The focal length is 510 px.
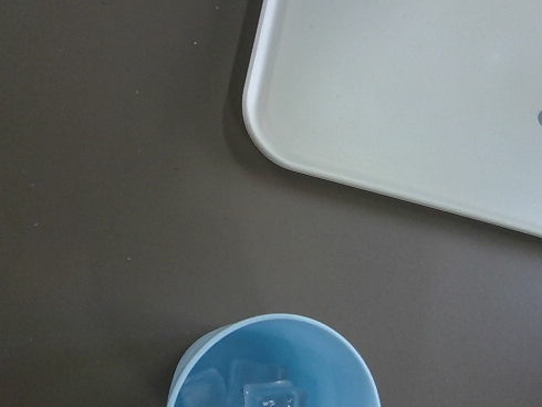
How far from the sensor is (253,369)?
242 mm

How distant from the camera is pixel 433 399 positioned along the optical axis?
0.277m

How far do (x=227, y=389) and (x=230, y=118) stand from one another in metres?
0.136

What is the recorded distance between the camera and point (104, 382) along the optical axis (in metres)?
0.234

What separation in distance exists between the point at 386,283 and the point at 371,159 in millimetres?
69

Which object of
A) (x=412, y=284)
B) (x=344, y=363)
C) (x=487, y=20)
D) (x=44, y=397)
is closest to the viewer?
(x=344, y=363)

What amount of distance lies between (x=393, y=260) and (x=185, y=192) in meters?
0.119

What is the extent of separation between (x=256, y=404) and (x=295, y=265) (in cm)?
7.2

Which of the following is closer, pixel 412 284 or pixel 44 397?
pixel 44 397

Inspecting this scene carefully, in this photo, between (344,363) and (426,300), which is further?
(426,300)

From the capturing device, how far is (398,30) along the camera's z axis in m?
0.308

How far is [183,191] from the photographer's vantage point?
258 mm

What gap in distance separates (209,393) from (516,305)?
0.185 m

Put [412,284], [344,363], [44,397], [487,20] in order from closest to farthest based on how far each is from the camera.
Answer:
[344,363], [44,397], [412,284], [487,20]

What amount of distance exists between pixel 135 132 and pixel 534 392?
0.265 meters

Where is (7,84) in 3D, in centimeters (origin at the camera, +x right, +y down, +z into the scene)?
(-12.5, -5.6, 24.3)

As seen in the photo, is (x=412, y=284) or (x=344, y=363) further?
(x=412, y=284)

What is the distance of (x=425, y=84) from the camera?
30.7cm

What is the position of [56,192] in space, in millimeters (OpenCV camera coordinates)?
(-101, -5, 242)

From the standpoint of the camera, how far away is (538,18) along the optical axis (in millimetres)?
340

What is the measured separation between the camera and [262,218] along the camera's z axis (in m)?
0.267

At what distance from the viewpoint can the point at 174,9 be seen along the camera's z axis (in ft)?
0.894

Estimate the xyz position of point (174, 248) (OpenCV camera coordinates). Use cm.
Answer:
(-4.8, 2.2, 25.2)
